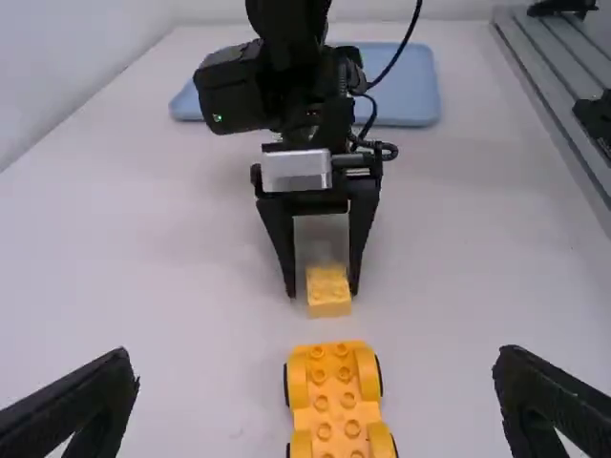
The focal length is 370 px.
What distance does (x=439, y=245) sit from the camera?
13.30 inches

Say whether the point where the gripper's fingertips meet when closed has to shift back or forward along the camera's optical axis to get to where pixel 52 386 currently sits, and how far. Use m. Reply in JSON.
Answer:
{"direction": "back", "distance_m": 0.024}

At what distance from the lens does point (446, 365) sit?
0.259m

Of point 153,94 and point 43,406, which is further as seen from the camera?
point 153,94

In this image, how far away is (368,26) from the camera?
0.780m

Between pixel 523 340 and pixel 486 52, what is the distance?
22.65 inches

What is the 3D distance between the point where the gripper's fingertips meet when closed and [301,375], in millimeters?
142

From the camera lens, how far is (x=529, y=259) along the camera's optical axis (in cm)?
32.2

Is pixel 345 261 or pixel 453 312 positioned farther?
pixel 345 261

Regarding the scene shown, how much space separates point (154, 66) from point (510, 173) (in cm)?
62.6

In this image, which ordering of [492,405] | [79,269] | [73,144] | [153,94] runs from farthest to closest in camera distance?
[153,94] > [73,144] > [79,269] > [492,405]

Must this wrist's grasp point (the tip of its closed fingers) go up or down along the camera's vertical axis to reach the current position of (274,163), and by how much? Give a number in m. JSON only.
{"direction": "up", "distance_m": 0.075}

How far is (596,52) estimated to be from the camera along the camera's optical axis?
1.814 feet

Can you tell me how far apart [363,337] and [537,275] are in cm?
16.0

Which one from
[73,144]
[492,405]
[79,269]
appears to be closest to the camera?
[492,405]

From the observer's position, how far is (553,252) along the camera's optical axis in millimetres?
326

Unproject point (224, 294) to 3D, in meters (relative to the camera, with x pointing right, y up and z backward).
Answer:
(-0.074, -0.051, -0.311)

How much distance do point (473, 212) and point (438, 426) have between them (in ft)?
0.694

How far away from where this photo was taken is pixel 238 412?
24.3cm

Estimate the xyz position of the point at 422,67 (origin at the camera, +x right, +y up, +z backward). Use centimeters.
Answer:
(17.7, 26.9, -60.2)

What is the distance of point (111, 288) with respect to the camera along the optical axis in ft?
1.053

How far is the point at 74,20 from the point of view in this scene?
578mm

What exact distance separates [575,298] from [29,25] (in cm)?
71.6

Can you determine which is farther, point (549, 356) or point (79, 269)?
point (79, 269)

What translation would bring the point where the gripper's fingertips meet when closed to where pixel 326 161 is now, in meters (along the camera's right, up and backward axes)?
(0.007, 0.076, -0.125)

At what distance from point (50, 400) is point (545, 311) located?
1.037ft

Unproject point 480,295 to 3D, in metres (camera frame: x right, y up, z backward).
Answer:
(0.134, -0.050, -0.299)
